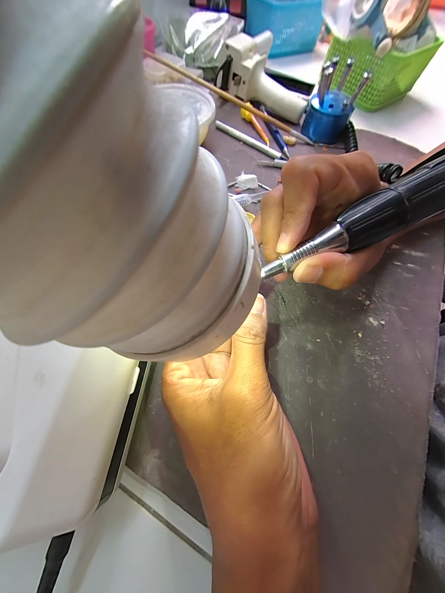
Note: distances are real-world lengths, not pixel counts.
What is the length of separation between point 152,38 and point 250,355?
1.616ft

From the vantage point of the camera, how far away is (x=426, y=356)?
0.169 m

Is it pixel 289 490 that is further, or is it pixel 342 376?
pixel 342 376

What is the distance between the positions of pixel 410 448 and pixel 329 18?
544 millimetres

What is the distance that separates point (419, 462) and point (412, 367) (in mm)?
67

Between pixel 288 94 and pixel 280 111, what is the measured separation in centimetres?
1.9

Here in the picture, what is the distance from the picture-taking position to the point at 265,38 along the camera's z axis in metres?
0.338

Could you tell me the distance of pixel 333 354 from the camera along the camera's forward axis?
168 mm

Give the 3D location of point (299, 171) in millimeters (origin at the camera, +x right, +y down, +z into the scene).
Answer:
(39, -63, 98)

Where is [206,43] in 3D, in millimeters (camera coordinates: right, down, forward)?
(-28, -433, 332)

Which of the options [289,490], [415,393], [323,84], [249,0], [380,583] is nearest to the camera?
[289,490]

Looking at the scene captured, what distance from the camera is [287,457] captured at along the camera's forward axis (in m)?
0.081

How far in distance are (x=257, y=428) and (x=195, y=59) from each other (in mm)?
524

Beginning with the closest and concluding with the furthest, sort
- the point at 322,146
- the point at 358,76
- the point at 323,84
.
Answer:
the point at 323,84 → the point at 322,146 → the point at 358,76

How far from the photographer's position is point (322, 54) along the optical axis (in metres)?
0.426

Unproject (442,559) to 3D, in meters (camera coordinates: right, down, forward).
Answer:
(0.131, 0.157, 0.115)

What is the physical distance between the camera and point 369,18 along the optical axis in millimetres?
265

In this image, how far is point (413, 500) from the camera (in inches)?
5.17

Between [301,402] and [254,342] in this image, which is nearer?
[254,342]

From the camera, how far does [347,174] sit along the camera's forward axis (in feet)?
0.342

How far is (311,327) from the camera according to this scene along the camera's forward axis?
17.6 centimetres

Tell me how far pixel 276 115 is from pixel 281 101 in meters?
0.017

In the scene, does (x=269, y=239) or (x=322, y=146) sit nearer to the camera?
(x=269, y=239)
